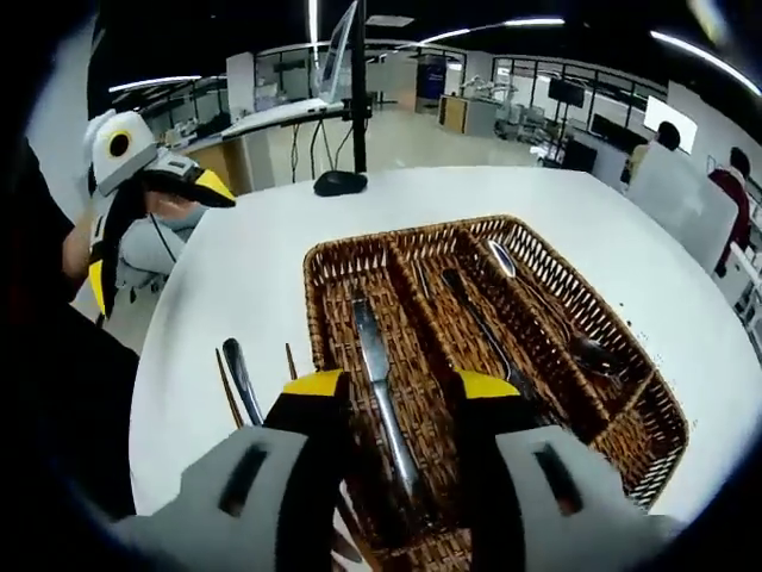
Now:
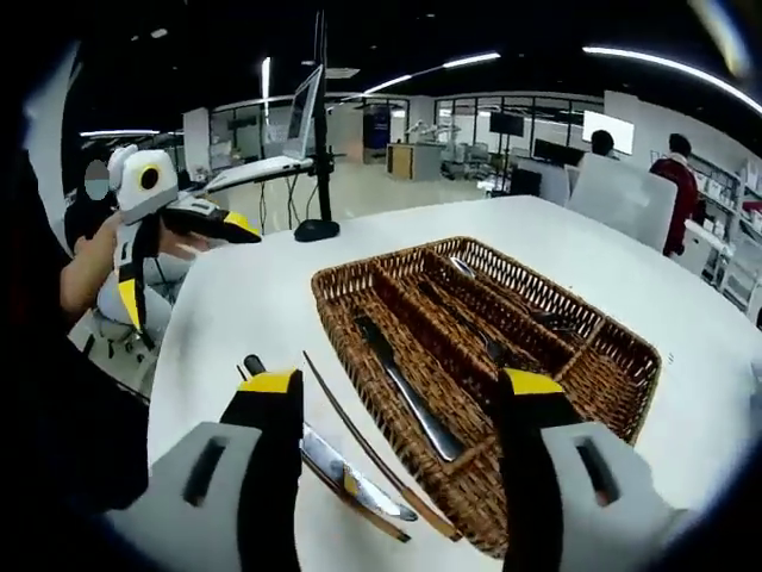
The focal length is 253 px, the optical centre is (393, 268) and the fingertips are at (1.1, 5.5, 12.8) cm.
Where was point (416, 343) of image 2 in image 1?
[421, 359]
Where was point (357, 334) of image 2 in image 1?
[352, 331]
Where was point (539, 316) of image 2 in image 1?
[580, 345]
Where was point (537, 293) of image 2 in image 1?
[585, 313]
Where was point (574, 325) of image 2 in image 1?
[617, 367]
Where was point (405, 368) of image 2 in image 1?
[397, 392]
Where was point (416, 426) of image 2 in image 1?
[393, 472]
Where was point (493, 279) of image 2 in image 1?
[537, 278]
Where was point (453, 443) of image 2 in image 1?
[426, 502]
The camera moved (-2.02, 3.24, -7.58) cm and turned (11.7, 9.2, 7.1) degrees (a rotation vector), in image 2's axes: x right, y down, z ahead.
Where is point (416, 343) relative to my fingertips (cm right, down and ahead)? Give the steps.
In image 1: (421, 359)
Lens distortion: small
With the camera's turn undone = (421, 359) rotated by (-11.7, -9.2, -7.1) degrees = (396, 420)
Shift in y = 420 − 343 = 77 px
Pixels from centre = 420 − 268 = 152 px
Depth = (focal length × move down − pixels from centre × move ahead) ÷ shift = (253 × 3.24 − 152 × (-7.58)) ÷ 77 = (819.72 − (-1152.16)) ÷ 77 = 1971.88 ÷ 77 = 25.6 cm
Right of the camera ≈ 2.4 cm
Down from the camera ≈ 7.9 cm
Offset = (right, down, depth) − fingertips = (2.4, 7.9, 25.6) − (1.1, 5.5, 12.8) = (1.3, 2.4, 12.8) cm
Between the fingers? no
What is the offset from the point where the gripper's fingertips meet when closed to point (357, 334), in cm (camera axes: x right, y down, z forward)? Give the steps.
In image 1: (352, 331)
Lens distortion: small
With the camera's turn undone = (352, 331) rotated by (-11.7, -9.2, -7.1) degrees = (316, 402)
Shift in y = 402 − 334 = 68 px
Pixels from centre = 402 − 268 = 134 px
Depth = (focal length × move down − pixels from centre × move ahead) ÷ shift = (253 × 3.24 − 134 × (-7.58)) ÷ 68 = (819.72 − (-1015.72)) ÷ 68 = 1835.44 ÷ 68 = 27.0 cm
Right of the camera ≈ -3.9 cm
Down from the camera ≈ 7.3 cm
Offset = (right, down, depth) − fingertips = (-3.9, 7.3, 27.0) − (1.1, 5.5, 12.8) = (-5.0, 1.8, 14.2) cm
Between the fingers? no
